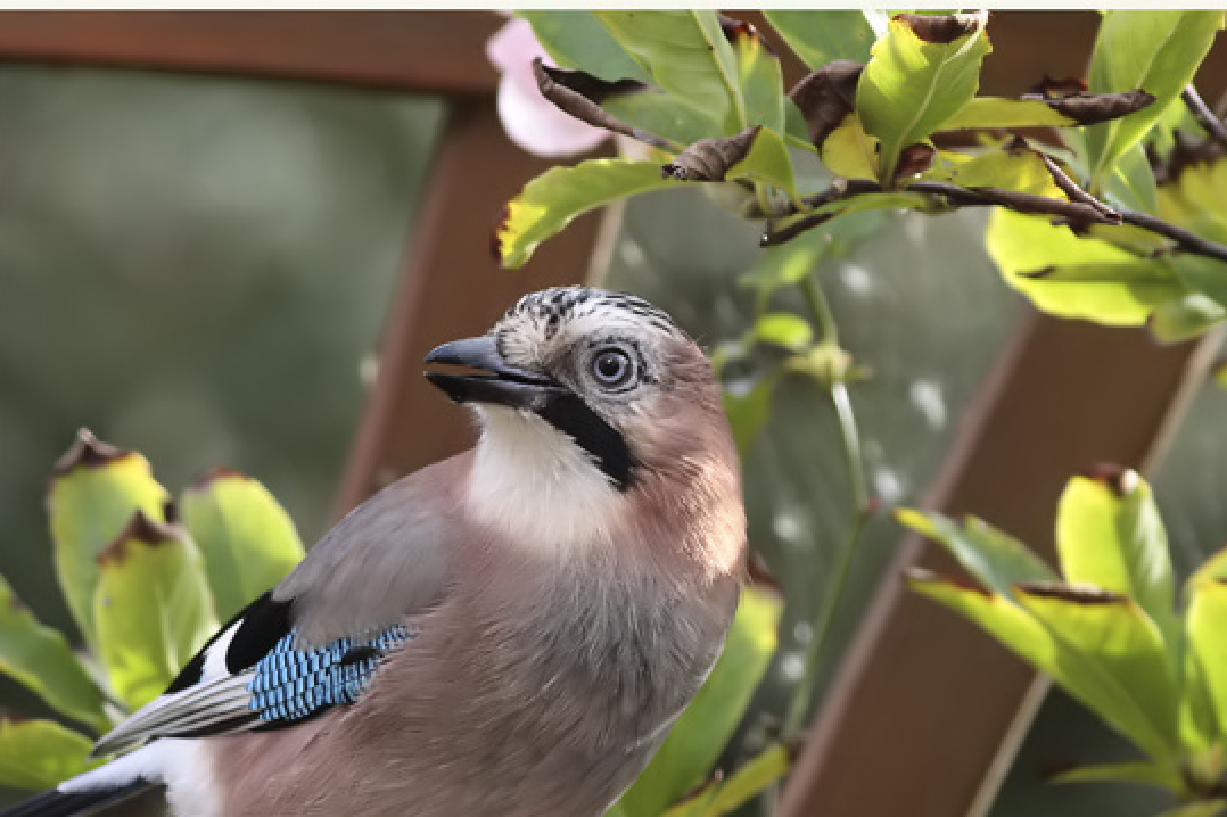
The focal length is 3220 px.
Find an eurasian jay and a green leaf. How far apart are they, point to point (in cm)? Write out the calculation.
Eurasian jay: pixel (438, 670), depth ≈ 83.8 cm
Green leaf: pixel (1050, 656), depth ≈ 90.1 cm
Offset in the image plane ≈ 16.8 cm
Depth offset = 90.1 − 83.8 = 6.3 cm
Straight-line distance = √(offset in the image plane² + depth offset²) = √(16.8² + 6.3²) = 17.9 cm
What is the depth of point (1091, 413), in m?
1.152
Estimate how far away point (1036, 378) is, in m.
1.150
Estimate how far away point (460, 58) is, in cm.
112.0
